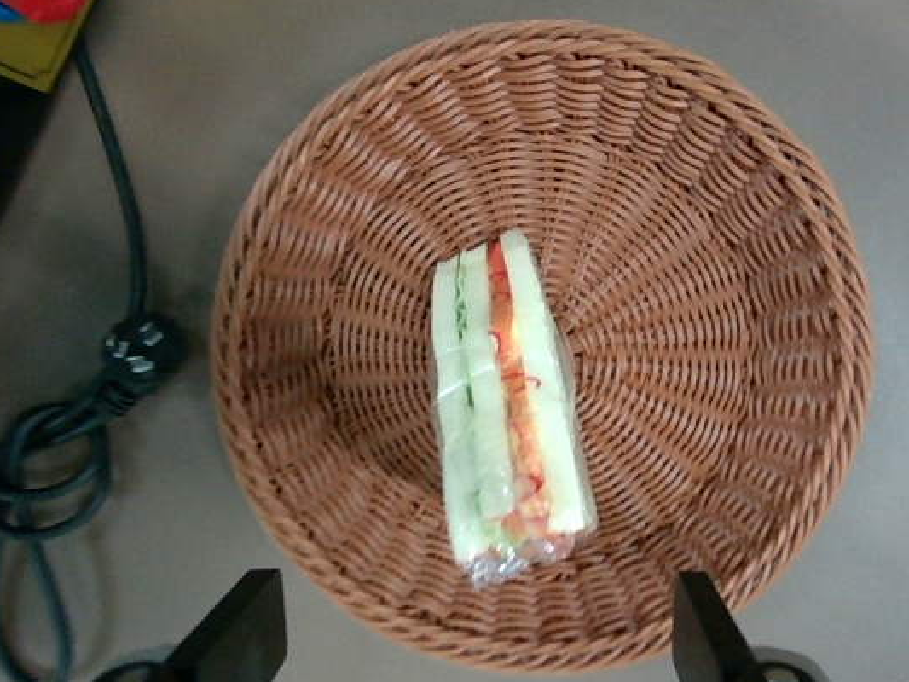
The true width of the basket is 11.5 inches.
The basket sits 12.9 inches from the camera.
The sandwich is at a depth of 9.9 inches.
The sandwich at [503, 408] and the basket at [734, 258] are 5.9 inches apart.
